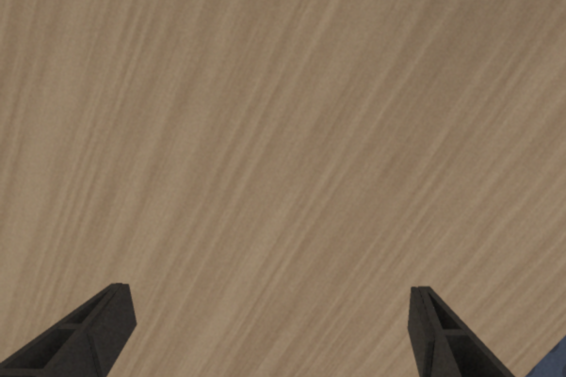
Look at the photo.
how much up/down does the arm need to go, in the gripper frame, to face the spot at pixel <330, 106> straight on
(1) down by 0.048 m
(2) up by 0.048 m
2
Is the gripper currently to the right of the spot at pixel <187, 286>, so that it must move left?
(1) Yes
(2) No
1
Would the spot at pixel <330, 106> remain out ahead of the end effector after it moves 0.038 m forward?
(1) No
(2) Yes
2
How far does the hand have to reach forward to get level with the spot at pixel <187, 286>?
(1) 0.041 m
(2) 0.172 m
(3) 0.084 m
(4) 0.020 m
3
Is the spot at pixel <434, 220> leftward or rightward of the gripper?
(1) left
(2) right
2
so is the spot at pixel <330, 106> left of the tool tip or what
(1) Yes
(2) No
2
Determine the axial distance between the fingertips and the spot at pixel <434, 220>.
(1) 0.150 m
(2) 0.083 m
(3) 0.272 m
2
